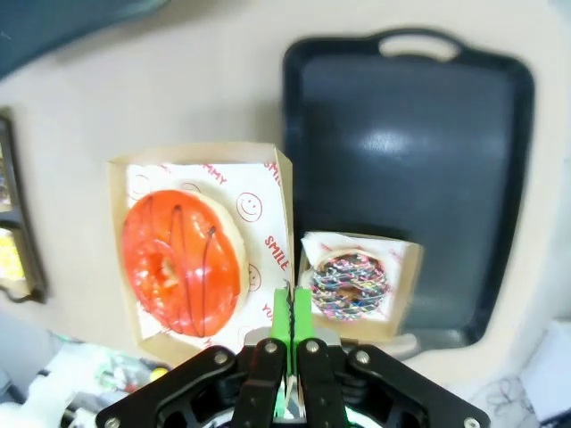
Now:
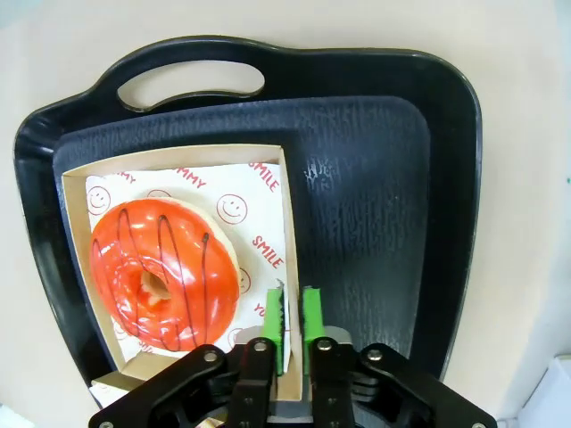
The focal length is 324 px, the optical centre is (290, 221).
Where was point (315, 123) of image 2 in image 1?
[466, 77]
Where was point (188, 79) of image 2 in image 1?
[410, 45]
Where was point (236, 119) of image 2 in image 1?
[432, 69]
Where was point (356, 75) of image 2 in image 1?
[485, 60]
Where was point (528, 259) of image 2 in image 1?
[550, 156]
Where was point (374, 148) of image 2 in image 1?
[488, 92]
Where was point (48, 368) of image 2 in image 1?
hidden
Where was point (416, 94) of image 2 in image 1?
[505, 72]
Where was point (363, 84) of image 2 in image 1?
[486, 64]
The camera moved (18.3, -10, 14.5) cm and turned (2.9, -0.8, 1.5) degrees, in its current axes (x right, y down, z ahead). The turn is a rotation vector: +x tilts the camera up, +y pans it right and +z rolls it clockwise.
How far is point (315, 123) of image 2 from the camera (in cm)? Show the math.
Match in image 1: (466, 77)
Lens distortion: too large to triangulate
Estimated depth ≈ 15.9 cm
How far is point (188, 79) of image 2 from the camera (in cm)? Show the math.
Match in image 1: (410, 45)
Lens distortion: too large to triangulate
Estimated depth ≈ 15.8 cm
